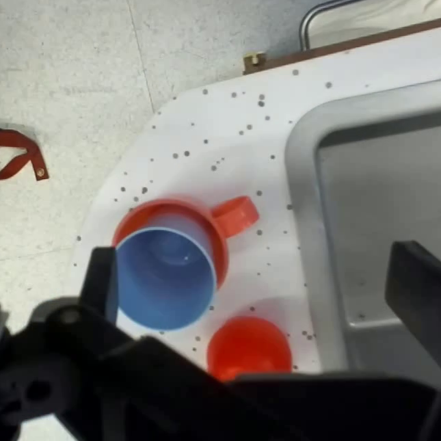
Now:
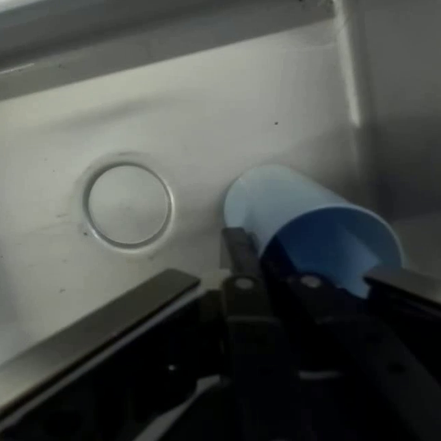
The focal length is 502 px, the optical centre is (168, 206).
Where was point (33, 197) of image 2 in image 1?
[425, 198]
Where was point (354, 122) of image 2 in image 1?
out of view
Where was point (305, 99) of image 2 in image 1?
out of view
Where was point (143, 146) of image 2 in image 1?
out of view
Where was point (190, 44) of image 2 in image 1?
out of view
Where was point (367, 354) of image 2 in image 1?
on the gripper
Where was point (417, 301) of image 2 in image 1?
on the gripper
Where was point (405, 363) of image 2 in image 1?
on the gripper
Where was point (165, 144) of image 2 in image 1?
out of view
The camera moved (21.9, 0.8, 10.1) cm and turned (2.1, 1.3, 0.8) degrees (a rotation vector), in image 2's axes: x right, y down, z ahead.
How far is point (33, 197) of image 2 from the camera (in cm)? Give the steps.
In image 1: (425, 198)
Lens distortion: small
Without the rotation = (425, 198) rotated by (-2.1, -1.3, -0.8) degrees = (411, 213)
Parallax in x = 411 - 33 = 378 px
Pixels from centre = 411 - 168 = 243 px
Depth = (focal length * move right - pixels from centre * move ahead) / parallax = (502 * 21.9 - 243 * 10.1) / 378 = (10993.8 - 2454.3) / 378 = 8539.5 / 378 = 22.6 cm
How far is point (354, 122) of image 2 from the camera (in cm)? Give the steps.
In image 1: out of view, so can't triangulate
Depth by eye ≈ 20.1 cm
